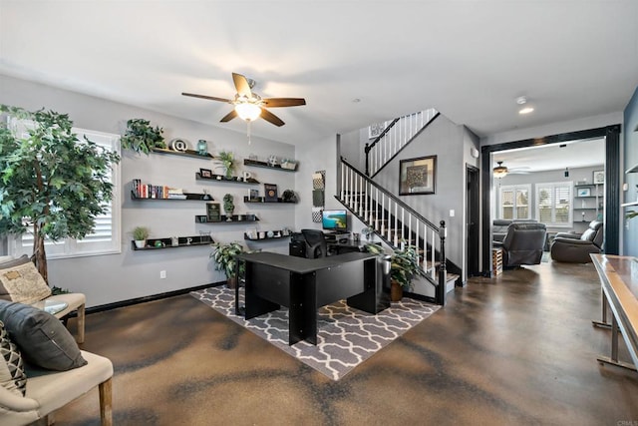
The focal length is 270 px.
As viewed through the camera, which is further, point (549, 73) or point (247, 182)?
point (247, 182)

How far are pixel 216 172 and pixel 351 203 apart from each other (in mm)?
2520

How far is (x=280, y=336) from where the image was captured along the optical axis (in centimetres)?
283

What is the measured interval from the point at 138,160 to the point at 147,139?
34 centimetres

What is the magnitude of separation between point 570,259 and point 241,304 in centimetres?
783

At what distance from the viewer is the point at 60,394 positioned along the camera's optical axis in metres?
1.31

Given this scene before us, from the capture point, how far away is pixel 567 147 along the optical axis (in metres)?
6.16

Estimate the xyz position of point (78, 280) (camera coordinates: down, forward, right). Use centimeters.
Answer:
(85, 340, -302)

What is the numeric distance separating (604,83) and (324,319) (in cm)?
422

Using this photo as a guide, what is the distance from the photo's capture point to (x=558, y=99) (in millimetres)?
3518

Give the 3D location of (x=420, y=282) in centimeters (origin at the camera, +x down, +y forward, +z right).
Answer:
(102, 397, 148)

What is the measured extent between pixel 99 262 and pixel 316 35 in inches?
149

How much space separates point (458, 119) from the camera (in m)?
4.33

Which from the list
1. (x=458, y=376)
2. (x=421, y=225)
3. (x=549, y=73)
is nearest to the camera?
(x=458, y=376)

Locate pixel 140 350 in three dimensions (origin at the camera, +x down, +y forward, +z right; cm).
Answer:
(131, 258, -170)

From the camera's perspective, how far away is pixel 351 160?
6.64m

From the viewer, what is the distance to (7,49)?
8.24 feet

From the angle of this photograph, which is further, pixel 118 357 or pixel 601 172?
pixel 601 172

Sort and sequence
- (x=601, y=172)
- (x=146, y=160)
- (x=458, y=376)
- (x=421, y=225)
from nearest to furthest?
(x=458, y=376) → (x=146, y=160) → (x=421, y=225) → (x=601, y=172)

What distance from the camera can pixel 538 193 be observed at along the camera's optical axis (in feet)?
31.1

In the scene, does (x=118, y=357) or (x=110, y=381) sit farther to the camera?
(x=118, y=357)

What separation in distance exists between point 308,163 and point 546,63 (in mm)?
3993

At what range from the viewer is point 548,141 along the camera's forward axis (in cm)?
455
